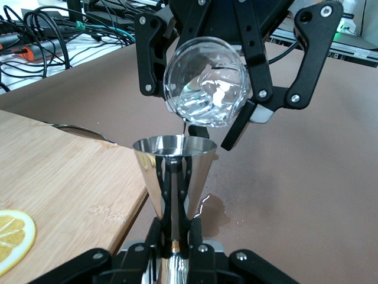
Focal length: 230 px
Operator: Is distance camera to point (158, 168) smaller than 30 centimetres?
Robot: Yes.
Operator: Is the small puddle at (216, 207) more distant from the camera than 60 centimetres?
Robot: No.
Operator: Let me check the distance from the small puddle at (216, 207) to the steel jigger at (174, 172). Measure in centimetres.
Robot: 15.6 centimetres.
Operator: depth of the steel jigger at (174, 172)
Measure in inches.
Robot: 4.4 inches.
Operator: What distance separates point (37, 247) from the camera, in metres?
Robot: 0.173 metres.
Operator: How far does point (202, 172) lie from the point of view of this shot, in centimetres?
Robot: 12.2 centimetres.
